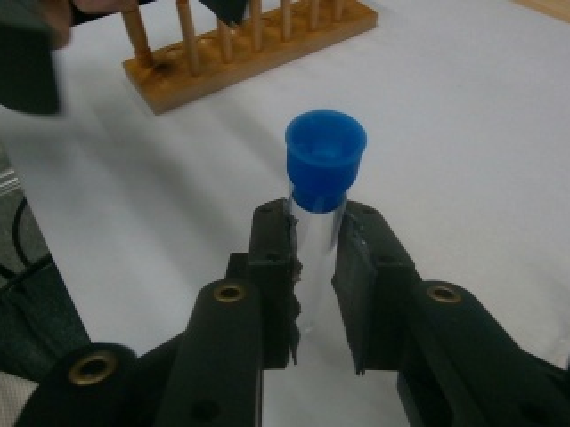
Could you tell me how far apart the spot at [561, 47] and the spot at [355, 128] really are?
roughly 41.3 centimeters

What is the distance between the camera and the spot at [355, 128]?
roughly 6.3 centimeters

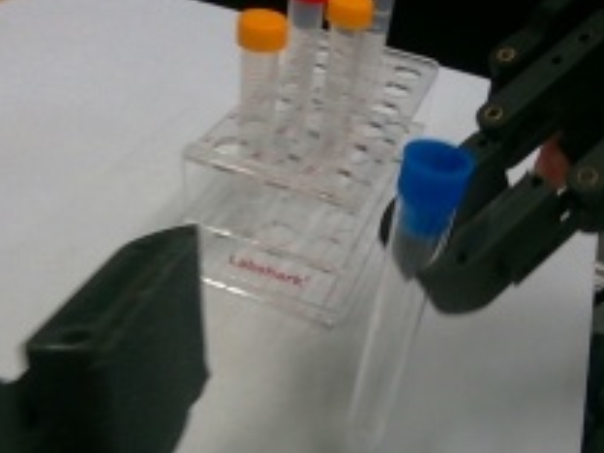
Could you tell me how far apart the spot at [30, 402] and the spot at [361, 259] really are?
roughly 27.1 centimeters

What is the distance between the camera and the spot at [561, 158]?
roughly 19.0 centimeters

